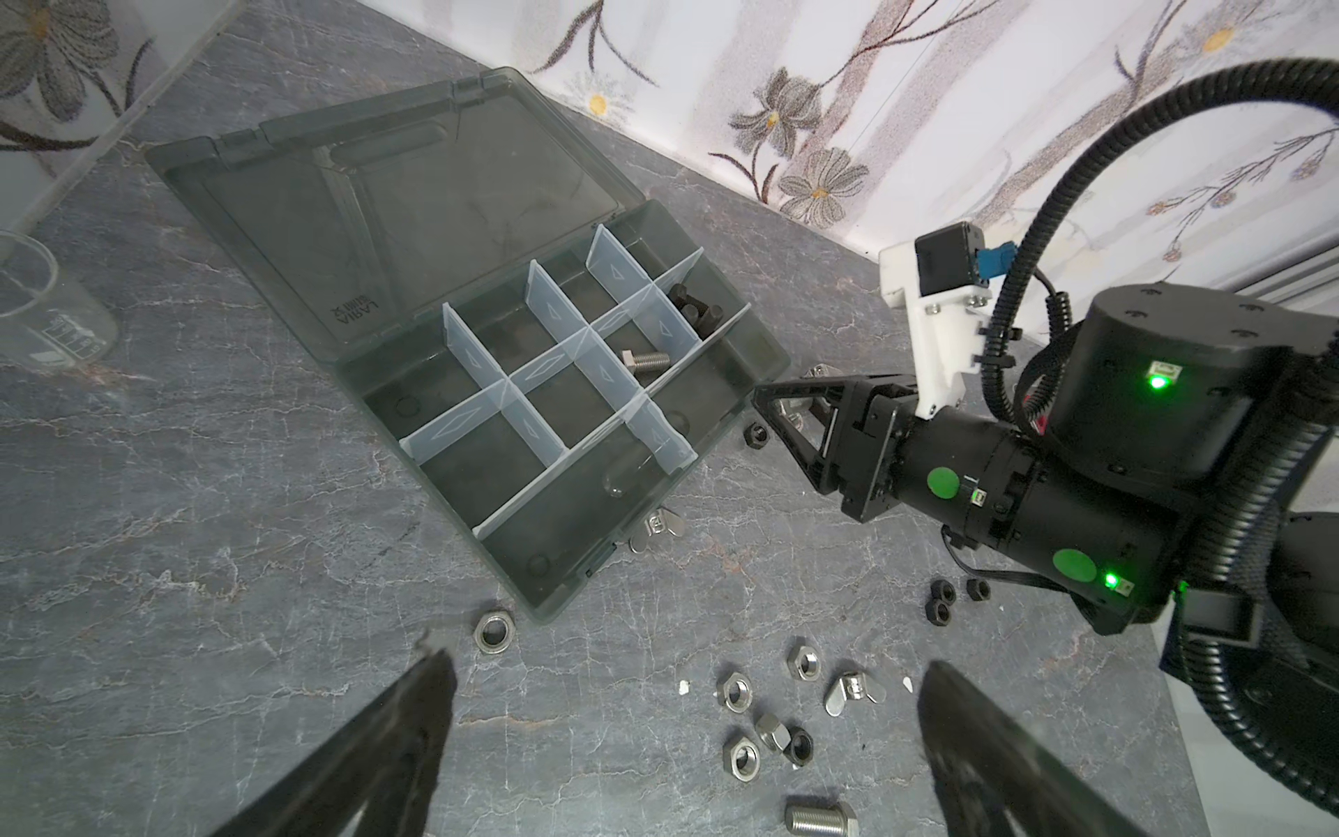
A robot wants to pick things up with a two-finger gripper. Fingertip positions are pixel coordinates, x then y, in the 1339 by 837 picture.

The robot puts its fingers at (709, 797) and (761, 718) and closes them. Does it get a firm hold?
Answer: No

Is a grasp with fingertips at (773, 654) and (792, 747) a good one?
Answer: No

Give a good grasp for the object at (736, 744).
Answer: [[730, 710], [746, 804]]

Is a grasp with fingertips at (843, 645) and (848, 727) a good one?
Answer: Yes

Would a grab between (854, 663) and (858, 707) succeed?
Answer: Yes

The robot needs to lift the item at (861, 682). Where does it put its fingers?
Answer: [[856, 658], [858, 715]]

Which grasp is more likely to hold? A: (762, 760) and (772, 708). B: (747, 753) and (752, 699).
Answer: A

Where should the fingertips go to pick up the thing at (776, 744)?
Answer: [[752, 751], [781, 712]]

